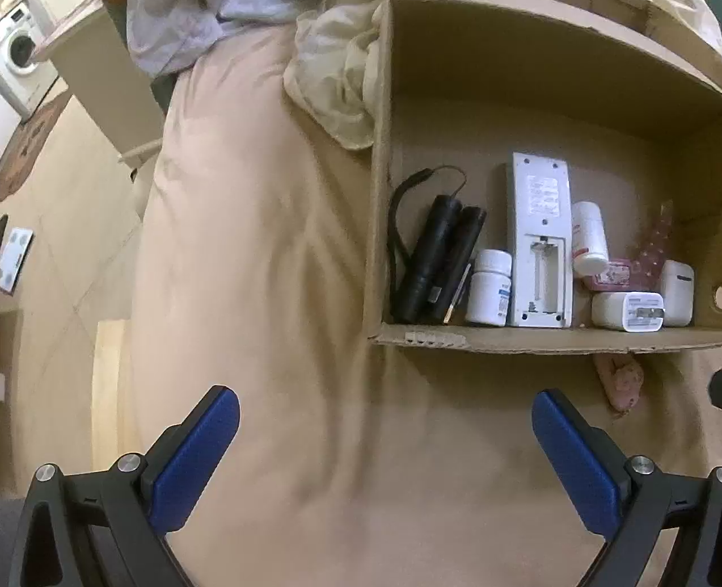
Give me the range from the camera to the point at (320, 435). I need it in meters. I'd say 0.202 meters.
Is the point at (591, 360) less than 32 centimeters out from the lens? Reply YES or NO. YES.
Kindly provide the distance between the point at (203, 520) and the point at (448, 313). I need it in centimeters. Roughly 22.0 centimeters.
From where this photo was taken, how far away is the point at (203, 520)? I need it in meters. That's 0.185 meters.
